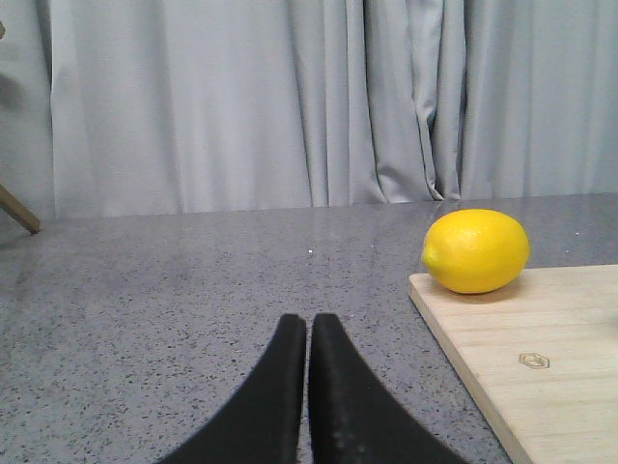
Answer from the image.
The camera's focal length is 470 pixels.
How far do the fingertips need to slide left or right to match up with the lemon at [477, 250]?
A. left by 12.3cm
B. right by 12.3cm
-> B
how far in front of the tool tip is the lemon at [477, 250], along the approach
A. 86.6cm
B. 21.1cm
C. 42.7cm
-> B
